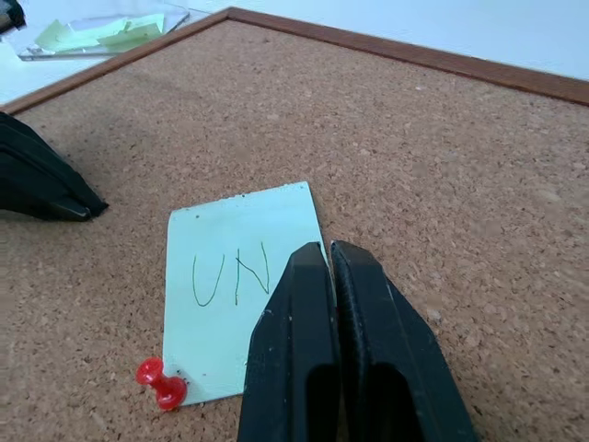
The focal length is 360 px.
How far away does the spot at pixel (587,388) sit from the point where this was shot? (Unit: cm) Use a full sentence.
The camera sees the spot at pixel (587,388) at a depth of 8.1cm.
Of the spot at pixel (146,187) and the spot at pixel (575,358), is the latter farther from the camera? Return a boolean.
False
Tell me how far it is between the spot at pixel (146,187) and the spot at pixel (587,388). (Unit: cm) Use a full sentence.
Measured point to point, the spot at pixel (146,187) and the spot at pixel (587,388) are 15.8cm apart.
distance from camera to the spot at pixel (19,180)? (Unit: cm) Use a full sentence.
The picture puts the spot at pixel (19,180) at a depth of 13.2cm.
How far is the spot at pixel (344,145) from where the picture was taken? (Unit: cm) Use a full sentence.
The spot at pixel (344,145) is at a depth of 15.7cm.
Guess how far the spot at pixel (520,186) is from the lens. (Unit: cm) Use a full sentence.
Seen from the camera, the spot at pixel (520,186) lies at a depth of 12.6cm.
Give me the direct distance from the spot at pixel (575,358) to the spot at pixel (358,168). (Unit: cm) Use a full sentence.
The spot at pixel (358,168) lies at a distance from the spot at pixel (575,358) of about 9.0cm.
